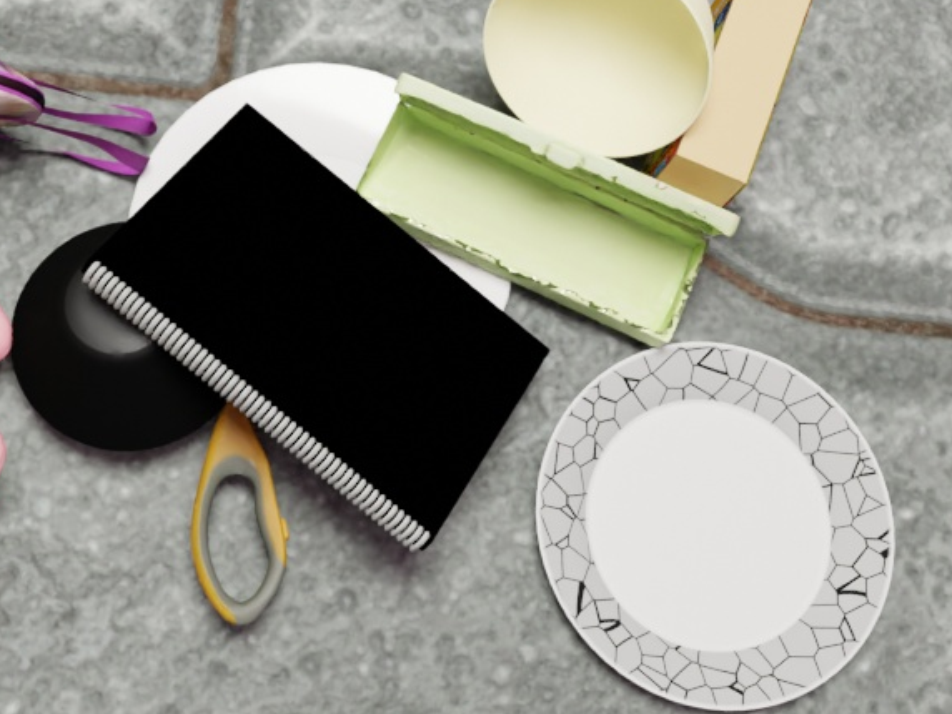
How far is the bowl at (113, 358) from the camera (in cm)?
76.1
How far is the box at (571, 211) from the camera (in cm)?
80.4
